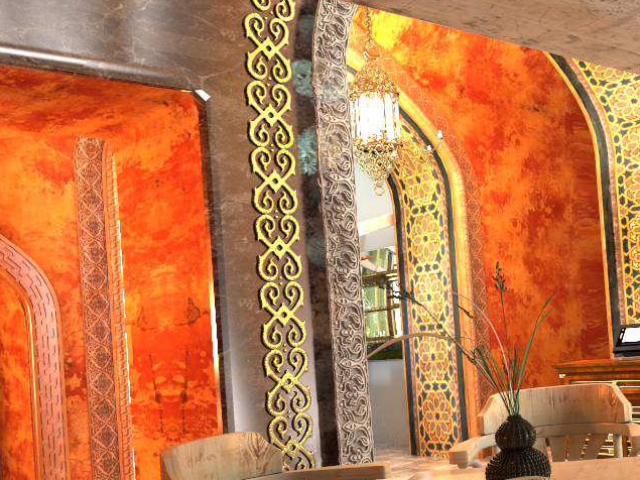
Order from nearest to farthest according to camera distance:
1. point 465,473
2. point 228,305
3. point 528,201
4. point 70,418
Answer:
1. point 465,473
2. point 228,305
3. point 70,418
4. point 528,201

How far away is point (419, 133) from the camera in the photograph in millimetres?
9599

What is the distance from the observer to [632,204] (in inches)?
295

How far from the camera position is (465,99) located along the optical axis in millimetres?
9846

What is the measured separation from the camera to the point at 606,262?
773cm

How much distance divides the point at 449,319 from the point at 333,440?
515cm

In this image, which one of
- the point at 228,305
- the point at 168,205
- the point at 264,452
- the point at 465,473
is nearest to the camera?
the point at 465,473

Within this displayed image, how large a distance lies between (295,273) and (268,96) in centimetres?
93

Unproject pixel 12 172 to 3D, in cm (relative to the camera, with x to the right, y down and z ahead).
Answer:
(-219, -47, 731)

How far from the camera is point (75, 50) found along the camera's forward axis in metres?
4.28

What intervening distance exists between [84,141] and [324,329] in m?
3.59

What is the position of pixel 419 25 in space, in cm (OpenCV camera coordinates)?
(101, -227, 937)

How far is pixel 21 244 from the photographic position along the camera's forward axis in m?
7.27

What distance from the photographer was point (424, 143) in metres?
9.67

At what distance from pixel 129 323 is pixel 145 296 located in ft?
0.90

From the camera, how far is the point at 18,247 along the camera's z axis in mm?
7257

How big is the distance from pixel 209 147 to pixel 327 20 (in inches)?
38.2

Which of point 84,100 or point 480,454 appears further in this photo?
point 480,454

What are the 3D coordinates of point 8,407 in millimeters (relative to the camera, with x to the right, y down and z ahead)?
(-2302, 1322, 7525)

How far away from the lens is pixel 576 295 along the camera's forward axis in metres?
10.5

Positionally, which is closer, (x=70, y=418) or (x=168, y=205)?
(x=168, y=205)

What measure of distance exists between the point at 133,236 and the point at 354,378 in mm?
1511

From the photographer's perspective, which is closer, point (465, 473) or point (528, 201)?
point (465, 473)
